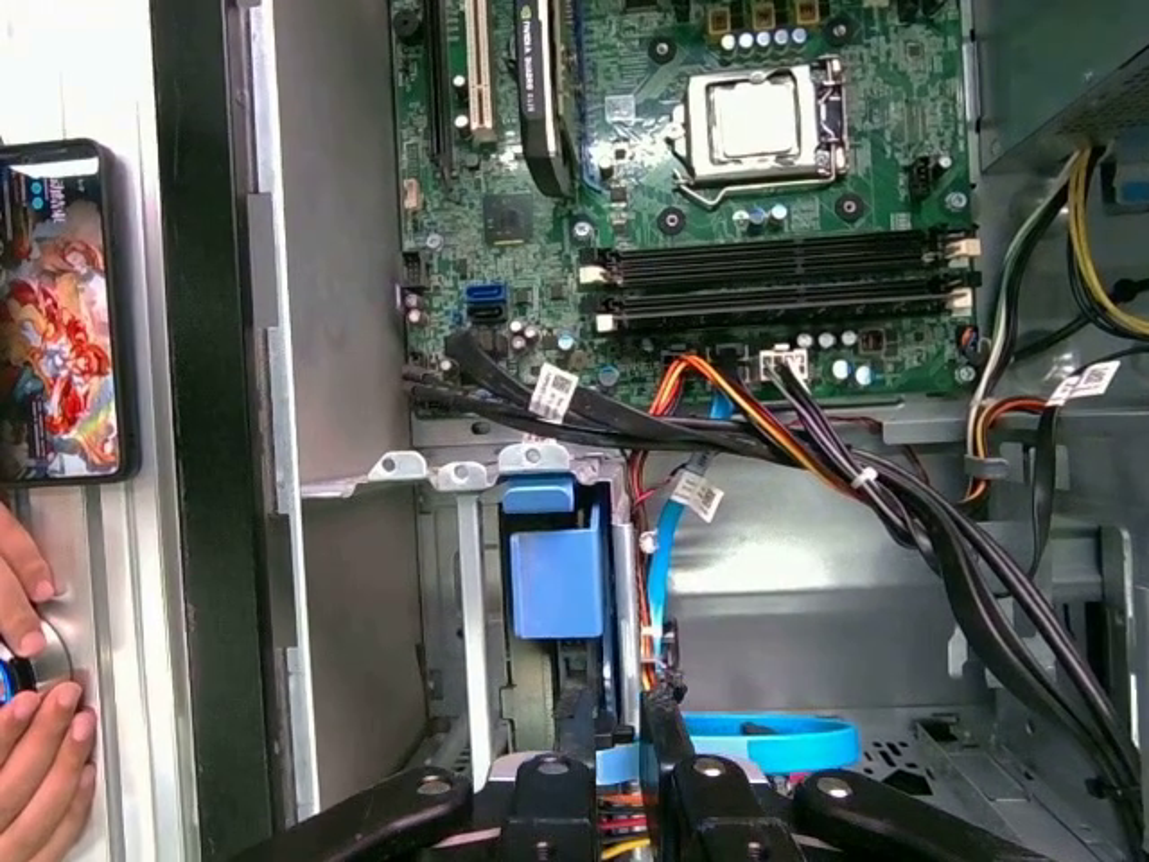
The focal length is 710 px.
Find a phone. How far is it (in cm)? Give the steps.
Position in the image: (65, 408)
Edge pixels: (68, 140), (68, 483)
Apparent span = 483 - 140 = 343 px
Real span ~ 16.6 cm
Distance = focal length * real span / apparent span = 710 * 16.6 / 343 = 34.4 cm
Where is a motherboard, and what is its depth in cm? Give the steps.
Position in the image: (643, 180)
Edge pixels: (399, 202), (970, 202)
Apparent span = 970 - 399 = 571 px
Real span ~ 24.2 cm
Distance = focal length * real span / apparent span = 710 * 24.2 / 571 = 30.1 cm
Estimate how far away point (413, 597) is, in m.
0.32
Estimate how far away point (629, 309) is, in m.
0.29
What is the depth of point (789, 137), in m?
0.30
